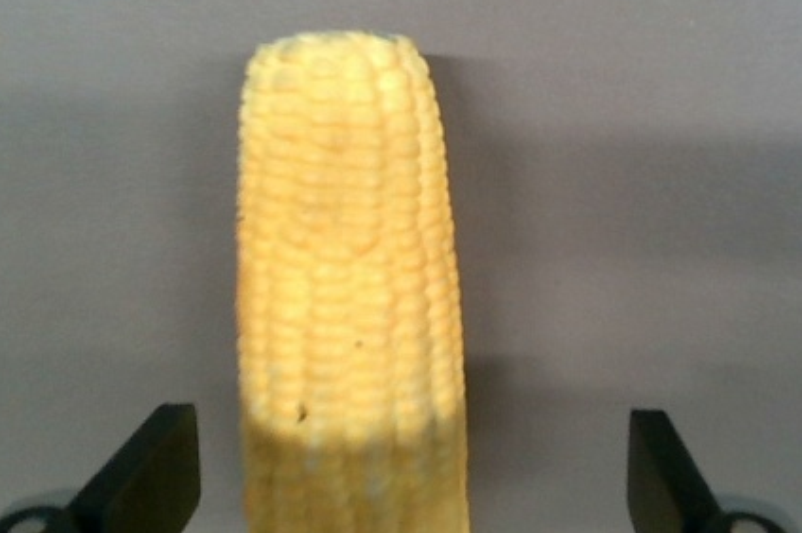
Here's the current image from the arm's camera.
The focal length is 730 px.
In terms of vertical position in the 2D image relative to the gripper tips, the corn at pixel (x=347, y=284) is further up.
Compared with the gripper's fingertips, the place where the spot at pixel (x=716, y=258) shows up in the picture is higher.
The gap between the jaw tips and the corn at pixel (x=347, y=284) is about 5 centimeters.
